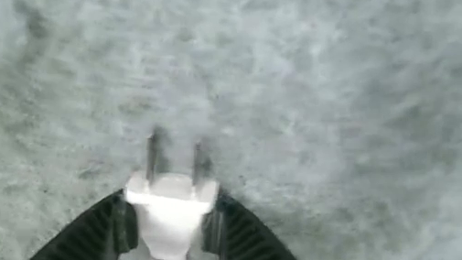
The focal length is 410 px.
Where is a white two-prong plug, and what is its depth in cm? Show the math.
Location: (171, 203)
Edge pixels: (128, 201), (200, 227)
Apparent span = √((200 - 128)² + (227 - 201)²) = 77 px
Physical span ≈ 2.1 cm
Distance from the camera = focal length × physical span / apparent span = 410 × 2.1 / 77 = 11.2 cm
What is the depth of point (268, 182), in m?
0.115
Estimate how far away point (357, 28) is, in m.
0.094
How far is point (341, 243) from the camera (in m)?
0.122
